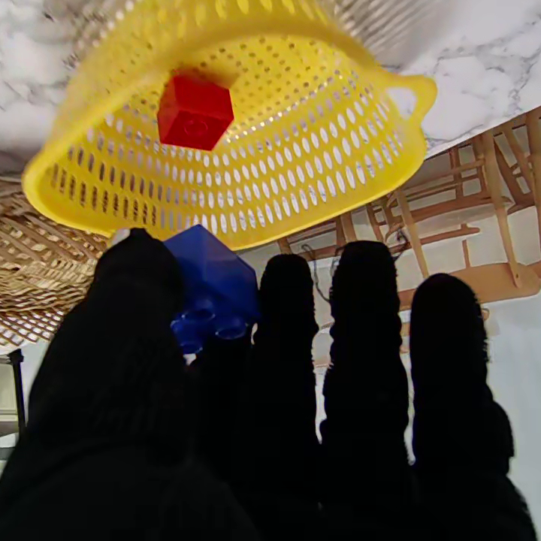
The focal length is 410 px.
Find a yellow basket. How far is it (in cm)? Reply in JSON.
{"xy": [321, 147], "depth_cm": 25.2}
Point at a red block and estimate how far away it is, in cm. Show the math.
Pixel: (194, 117)
Edges: (159, 106), (231, 123)
Size in the image = √((231 - 159)² + (123 - 106)²) = 74 px
Real size ≈ 3.8 cm
Distance from the camera = focal length × real size / size in the image = 410 × 3.8 / 74 = 21.1 cm
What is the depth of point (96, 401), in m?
0.064
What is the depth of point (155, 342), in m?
0.074
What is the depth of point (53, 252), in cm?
25.2
